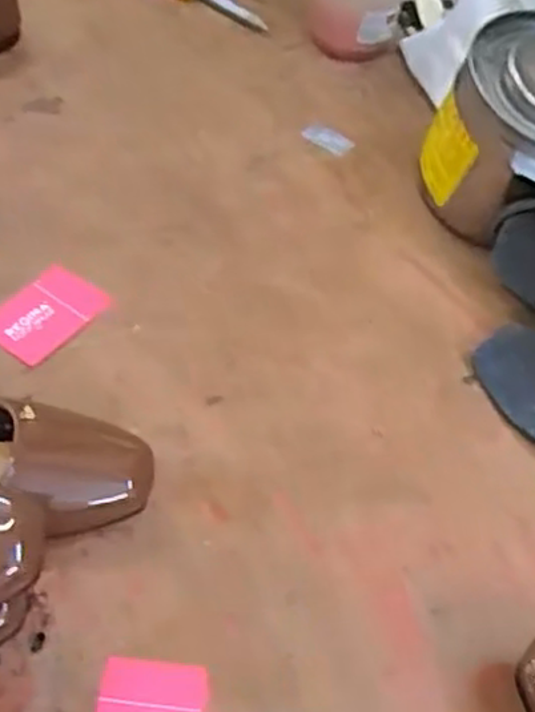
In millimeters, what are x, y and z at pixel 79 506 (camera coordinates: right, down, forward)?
(-102, 82, 469)

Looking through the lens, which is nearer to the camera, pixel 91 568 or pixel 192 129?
pixel 91 568

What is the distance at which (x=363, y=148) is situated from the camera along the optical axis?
710 millimetres

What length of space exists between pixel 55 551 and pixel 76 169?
0.328 metres

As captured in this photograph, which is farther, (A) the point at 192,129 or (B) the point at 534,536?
(A) the point at 192,129

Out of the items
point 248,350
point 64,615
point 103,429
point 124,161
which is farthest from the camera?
point 124,161

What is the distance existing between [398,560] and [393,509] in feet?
0.114

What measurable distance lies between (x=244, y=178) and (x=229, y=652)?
374mm

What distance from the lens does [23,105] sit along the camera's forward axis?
0.726 m

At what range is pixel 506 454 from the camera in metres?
0.552

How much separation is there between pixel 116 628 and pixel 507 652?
0.209 metres

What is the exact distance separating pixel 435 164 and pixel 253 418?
0.259 metres

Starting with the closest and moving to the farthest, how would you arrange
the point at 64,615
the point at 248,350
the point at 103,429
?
the point at 64,615, the point at 103,429, the point at 248,350

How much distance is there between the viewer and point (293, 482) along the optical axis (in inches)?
20.54

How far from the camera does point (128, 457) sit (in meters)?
0.493

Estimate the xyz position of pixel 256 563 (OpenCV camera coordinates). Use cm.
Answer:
(-0.6, 11.6, 48.8)

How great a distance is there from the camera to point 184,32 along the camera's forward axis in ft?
2.656

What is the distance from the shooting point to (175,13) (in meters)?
0.828

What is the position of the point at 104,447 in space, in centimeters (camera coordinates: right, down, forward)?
(-9.3, 5.2, 49.6)

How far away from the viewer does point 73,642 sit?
0.449 meters

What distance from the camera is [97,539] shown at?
48.5 centimetres

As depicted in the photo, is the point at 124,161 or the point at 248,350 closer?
the point at 248,350
